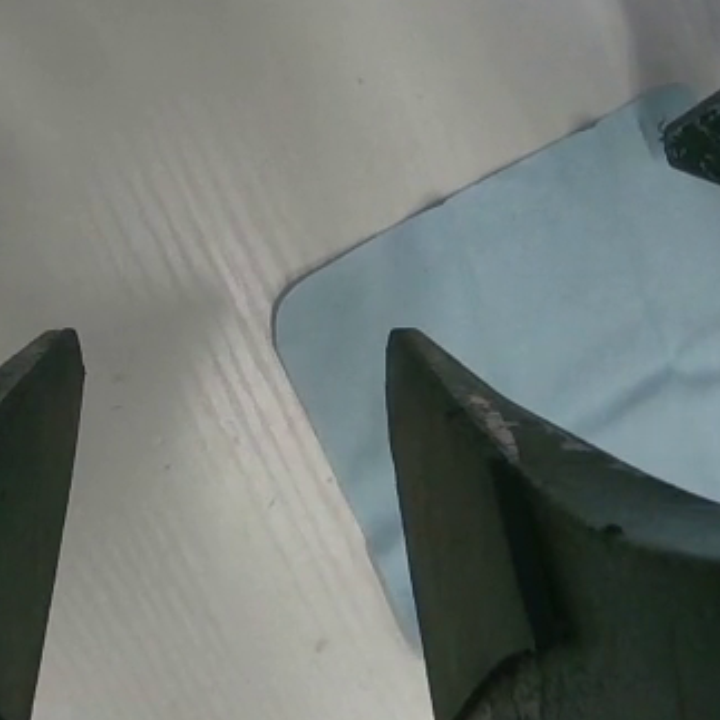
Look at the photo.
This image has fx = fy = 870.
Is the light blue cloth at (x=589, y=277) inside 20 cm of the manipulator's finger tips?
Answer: yes
